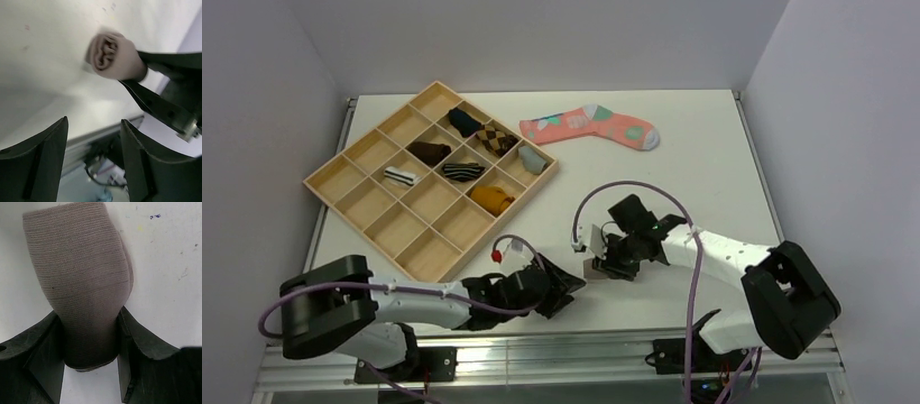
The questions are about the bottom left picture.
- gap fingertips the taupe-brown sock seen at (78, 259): 5 centimeters
